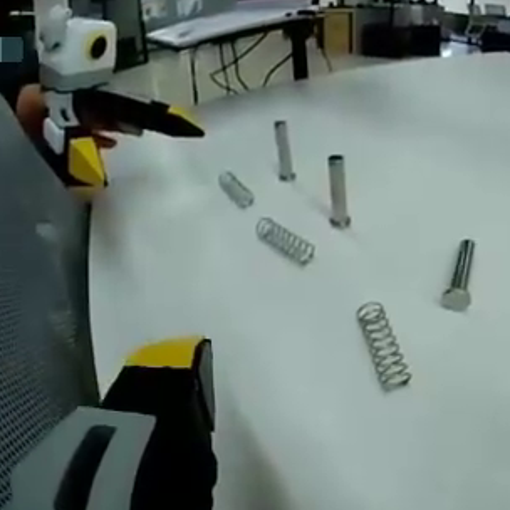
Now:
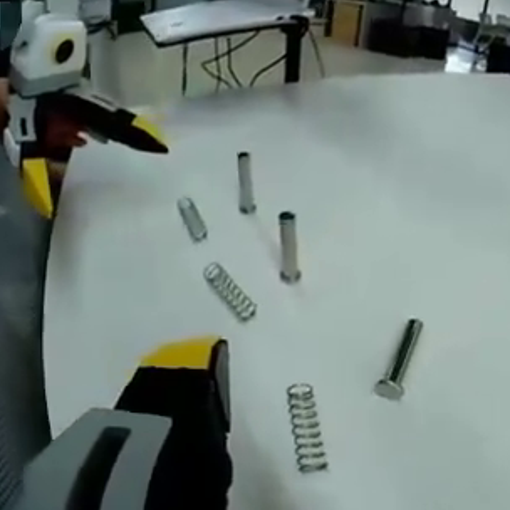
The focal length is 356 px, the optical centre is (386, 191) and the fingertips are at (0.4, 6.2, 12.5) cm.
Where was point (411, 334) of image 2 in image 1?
[467, 251]
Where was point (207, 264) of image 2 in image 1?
[258, 221]
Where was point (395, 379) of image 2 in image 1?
[460, 287]
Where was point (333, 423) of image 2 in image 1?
[407, 337]
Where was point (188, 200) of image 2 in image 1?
[229, 175]
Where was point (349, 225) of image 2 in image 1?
[386, 179]
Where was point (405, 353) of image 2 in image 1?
[463, 265]
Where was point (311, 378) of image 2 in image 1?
[379, 299]
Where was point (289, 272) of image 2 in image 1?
[339, 218]
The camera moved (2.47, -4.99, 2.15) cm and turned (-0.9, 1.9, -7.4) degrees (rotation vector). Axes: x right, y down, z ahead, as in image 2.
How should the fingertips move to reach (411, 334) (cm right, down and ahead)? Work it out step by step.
Same point in image 1: (467, 251)
Lens distortion: too large to triangulate
Estimated depth ≈ 22.2 cm
Right of the camera ≈ 1.7 cm
Down from the camera ≈ 9.5 cm
Offset = (right, down, depth) − fingertips = (1.7, 9.5, 22.2) − (0.4, 6.2, 12.5) = (1.3, 3.3, 9.7) cm
Would the fingertips close on that exact spot? no
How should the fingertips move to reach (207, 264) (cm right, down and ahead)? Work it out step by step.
Same point in image 1: (258, 221)
Lens distortion: too large to triangulate
Estimated depth ≈ 25.3 cm
Right of the camera ≈ -14.3 cm
Down from the camera ≈ 5.8 cm
Offset = (right, down, depth) − fingertips = (-14.3, 5.8, 25.3) − (0.4, 6.2, 12.5) = (-14.7, -0.4, 12.8) cm
Would the fingertips close on that exact spot? no
